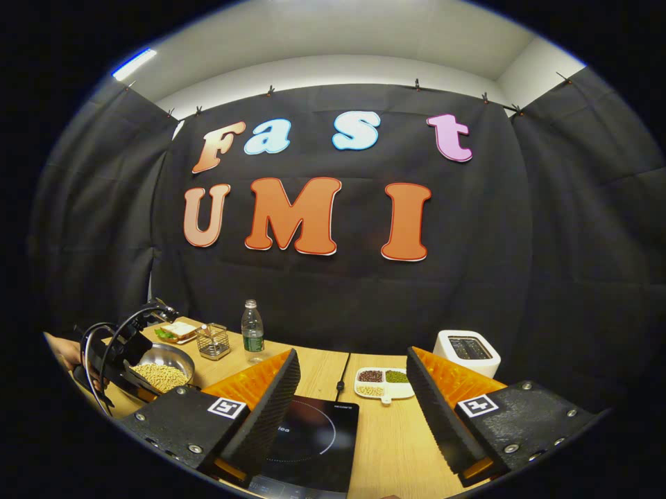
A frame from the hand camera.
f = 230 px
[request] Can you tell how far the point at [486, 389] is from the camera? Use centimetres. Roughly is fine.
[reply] 7 cm.
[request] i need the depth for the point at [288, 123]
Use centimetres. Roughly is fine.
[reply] 76 cm.
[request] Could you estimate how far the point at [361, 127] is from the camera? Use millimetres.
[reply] 719 mm.
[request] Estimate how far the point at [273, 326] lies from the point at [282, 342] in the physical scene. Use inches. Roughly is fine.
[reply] 3 in.
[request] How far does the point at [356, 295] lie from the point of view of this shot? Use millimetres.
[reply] 725 mm.
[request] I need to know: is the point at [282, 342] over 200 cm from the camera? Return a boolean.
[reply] False
